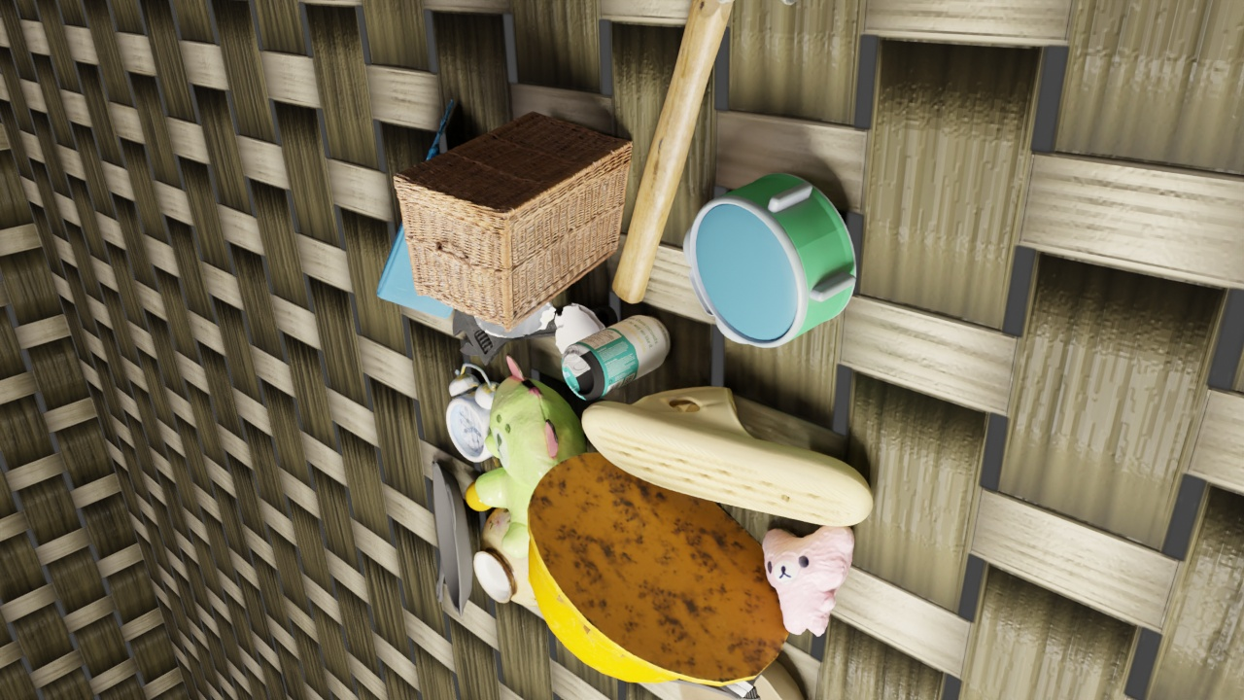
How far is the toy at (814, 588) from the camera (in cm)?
77.3
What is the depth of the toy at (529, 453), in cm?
97.7
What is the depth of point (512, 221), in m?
0.71
